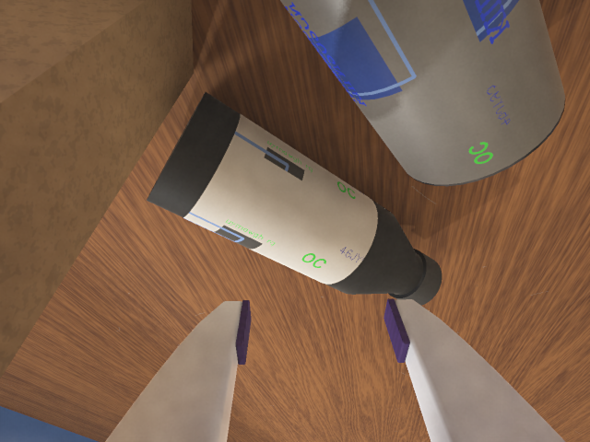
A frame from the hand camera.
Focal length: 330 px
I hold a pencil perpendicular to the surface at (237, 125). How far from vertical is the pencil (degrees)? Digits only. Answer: 87
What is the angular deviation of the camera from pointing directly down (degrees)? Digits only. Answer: 46
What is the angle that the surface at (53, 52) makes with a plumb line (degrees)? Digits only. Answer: 0
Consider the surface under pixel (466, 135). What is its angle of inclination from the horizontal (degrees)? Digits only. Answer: 8
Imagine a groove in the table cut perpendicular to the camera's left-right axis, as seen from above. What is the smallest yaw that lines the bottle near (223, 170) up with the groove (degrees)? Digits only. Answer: 56
